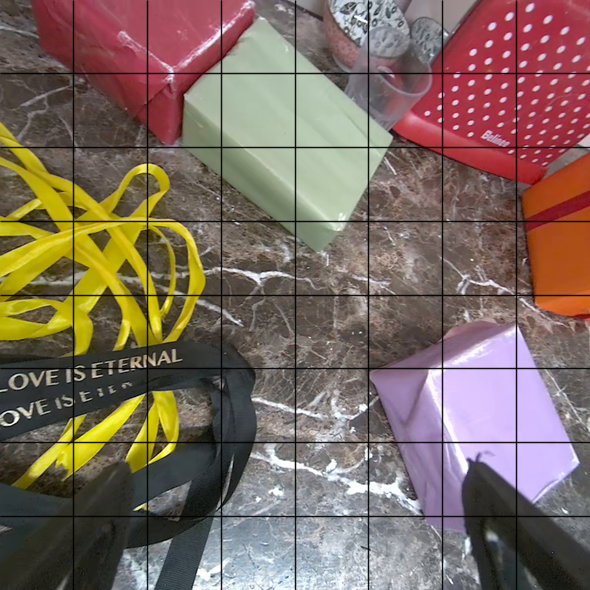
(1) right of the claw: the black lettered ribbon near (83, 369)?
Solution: No
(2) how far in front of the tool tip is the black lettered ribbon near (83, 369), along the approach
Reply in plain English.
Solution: Looking down the gripper's axis, the fingertips are behind the black lettered ribbon near (83, 369) by 5.1 inches.
